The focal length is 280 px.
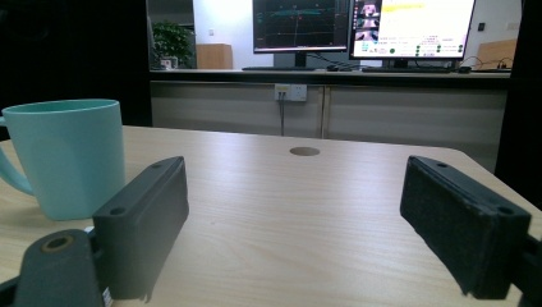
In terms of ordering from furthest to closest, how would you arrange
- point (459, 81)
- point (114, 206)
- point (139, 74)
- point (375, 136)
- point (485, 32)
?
point (485, 32) → point (375, 136) → point (139, 74) → point (459, 81) → point (114, 206)

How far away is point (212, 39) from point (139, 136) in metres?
2.64

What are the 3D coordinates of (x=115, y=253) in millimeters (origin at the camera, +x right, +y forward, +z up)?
(-36, 64, -23)

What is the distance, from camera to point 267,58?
2.80m

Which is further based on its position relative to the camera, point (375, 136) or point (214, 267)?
point (375, 136)

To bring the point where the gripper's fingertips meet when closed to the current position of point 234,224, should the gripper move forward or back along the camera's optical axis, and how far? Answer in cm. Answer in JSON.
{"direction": "forward", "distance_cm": 13.4}

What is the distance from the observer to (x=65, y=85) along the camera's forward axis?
103.6cm

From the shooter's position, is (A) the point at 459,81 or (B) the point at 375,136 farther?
(B) the point at 375,136

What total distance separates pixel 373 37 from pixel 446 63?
0.44 metres

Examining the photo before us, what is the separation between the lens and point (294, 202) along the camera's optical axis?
0.931 feet

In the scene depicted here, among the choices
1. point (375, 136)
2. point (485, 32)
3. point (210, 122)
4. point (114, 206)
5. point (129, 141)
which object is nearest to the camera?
point (114, 206)

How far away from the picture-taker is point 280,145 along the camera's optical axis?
1.595 ft

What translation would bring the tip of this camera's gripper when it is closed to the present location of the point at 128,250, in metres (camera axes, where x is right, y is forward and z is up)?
(-0.042, -0.049, -0.016)

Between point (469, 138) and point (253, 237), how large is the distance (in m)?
1.50

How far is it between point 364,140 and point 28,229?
143.8 cm

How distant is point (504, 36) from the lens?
269.9 centimetres

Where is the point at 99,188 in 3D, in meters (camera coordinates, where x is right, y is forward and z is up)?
(-0.157, 0.252, -0.033)

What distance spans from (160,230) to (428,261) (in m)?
0.20

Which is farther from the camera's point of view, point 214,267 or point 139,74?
point 139,74

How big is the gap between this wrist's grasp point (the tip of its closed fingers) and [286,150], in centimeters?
34.2

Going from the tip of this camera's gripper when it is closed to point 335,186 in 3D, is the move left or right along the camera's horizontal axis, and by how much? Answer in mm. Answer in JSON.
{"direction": "right", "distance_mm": 67}

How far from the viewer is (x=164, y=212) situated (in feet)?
0.26

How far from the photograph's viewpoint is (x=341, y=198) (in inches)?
11.48

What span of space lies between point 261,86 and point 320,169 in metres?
1.19

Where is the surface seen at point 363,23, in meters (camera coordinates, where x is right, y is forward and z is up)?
(0.529, 1.572, 0.736)

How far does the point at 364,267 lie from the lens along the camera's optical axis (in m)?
0.20

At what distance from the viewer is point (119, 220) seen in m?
0.06
